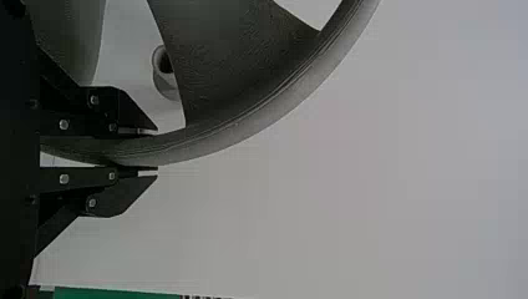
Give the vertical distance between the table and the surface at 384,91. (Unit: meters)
0.000 metres
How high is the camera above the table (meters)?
0.391 metres
